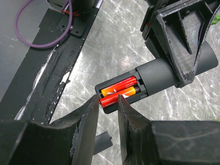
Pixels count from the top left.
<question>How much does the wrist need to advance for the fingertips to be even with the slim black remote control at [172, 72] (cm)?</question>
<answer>2.9</answer>
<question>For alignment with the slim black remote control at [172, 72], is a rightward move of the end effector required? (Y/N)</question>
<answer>Y</answer>
